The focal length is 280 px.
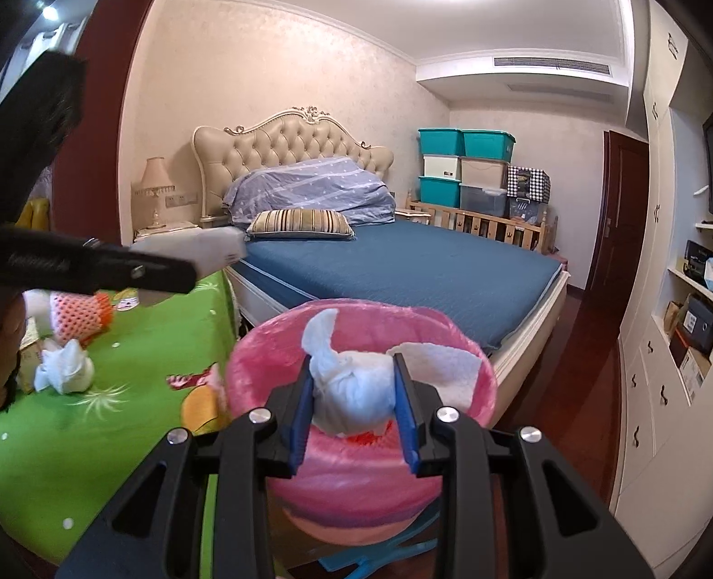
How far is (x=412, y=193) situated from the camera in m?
3.358

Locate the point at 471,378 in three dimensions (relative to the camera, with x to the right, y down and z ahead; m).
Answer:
(0.059, 0.046, 0.131)

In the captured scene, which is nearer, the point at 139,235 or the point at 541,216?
the point at 139,235

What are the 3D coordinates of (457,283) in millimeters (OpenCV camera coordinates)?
(342, -22, 911)

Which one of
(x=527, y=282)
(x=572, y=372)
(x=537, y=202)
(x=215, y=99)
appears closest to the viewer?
(x=527, y=282)

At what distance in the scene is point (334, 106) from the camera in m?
2.303

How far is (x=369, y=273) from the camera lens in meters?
0.943

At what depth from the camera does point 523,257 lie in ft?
4.592

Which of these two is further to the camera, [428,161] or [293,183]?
[428,161]

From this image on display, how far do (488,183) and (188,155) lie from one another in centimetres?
284.5

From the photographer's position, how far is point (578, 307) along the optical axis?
7.827ft

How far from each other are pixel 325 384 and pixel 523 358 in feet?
2.716

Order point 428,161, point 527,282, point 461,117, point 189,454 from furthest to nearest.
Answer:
point 461,117 → point 428,161 → point 527,282 → point 189,454

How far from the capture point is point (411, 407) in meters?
0.081

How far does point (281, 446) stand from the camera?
0.228 ft

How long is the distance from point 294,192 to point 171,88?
136.1 centimetres

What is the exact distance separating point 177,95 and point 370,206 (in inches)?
70.53

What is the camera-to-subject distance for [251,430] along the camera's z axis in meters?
0.069

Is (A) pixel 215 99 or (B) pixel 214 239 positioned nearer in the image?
(B) pixel 214 239

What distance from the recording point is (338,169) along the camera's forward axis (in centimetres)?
195.4

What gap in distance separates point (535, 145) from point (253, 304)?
3.744 metres

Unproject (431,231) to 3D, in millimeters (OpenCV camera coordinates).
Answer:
(530, -415, 1922)

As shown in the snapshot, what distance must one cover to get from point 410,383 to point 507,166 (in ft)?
10.387
